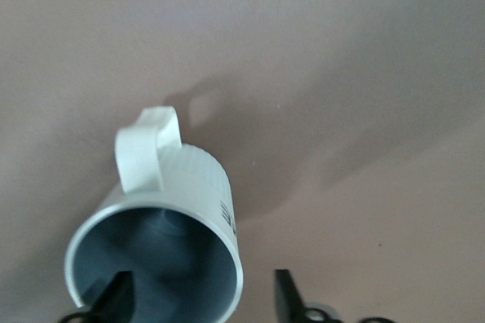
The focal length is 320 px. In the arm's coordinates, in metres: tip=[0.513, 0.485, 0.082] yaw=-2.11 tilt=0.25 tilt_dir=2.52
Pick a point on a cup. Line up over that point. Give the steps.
Cup: at (172, 250)
Spot straight below the gripper: (209, 241)
Offset right in the picture ~ -0.024 m
Offset up in the picture ~ -0.009 m
Picture right, in the arm's axes = (cos(yaw), sin(yaw)) = (cos(-2.11), sin(-2.11)) = (-0.513, -0.858)
Picture up, in the arm's axes = (-sin(yaw), cos(yaw)) = (0.858, -0.513)
Move = offset right * picture right + offset up * picture up = -0.024 * (-0.513, -0.858) + (-0.009) * (0.858, -0.513) = (0.005, 0.025) m
Target = tip + move = (0.513, 0.485) + (0.005, 0.025) = (0.518, 0.510) m
Length of the move = sqrt(0.005**2 + 0.025**2) = 0.025 m
Already lined up (within 0.02 m)? 0.025 >= 0.02, so no
